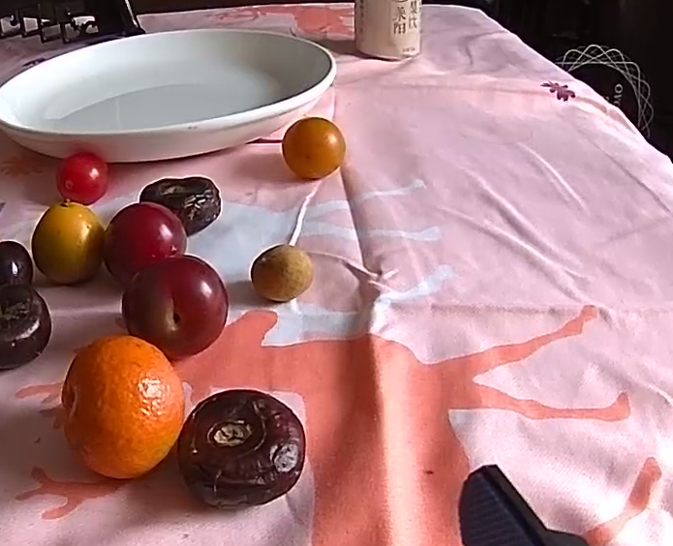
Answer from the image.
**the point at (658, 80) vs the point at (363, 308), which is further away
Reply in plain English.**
Of the point at (658, 80) and the point at (363, 308), the one with the larger depth is the point at (658, 80).

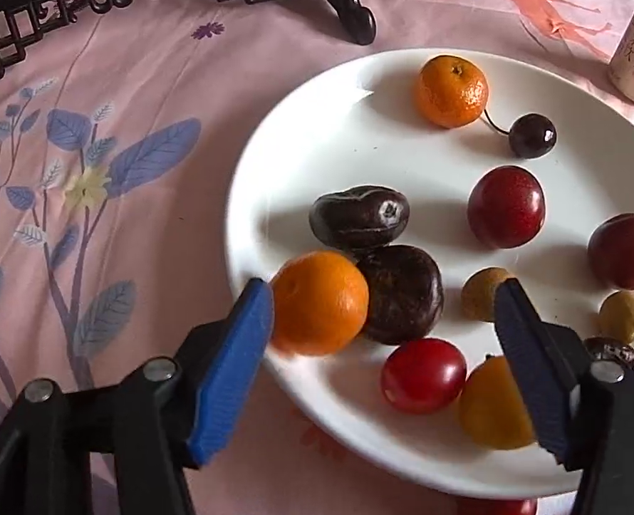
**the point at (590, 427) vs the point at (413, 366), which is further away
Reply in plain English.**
Of the point at (590, 427) and the point at (413, 366), the one with the larger depth is the point at (413, 366).

